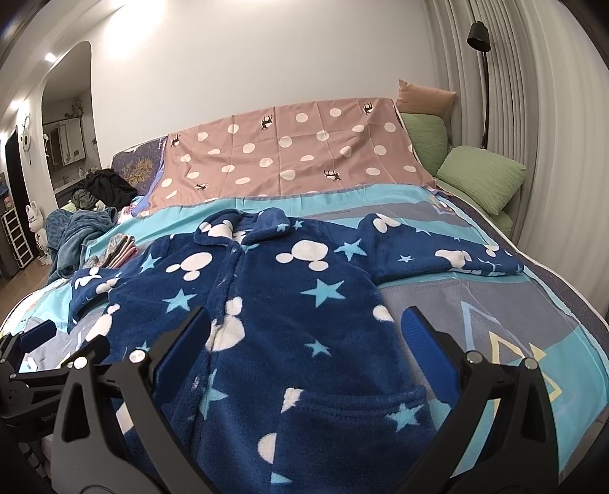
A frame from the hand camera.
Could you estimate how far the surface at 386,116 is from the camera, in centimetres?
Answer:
roughly 118.2 centimetres
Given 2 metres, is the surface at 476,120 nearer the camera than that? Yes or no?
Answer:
yes
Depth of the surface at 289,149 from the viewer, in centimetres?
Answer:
roughly 116.5 centimetres
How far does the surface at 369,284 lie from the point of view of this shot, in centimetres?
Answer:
roughly 27.9 centimetres
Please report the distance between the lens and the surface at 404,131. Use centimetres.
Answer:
roughly 116.3 centimetres
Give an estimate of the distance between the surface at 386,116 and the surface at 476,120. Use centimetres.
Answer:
roughly 58.5 centimetres
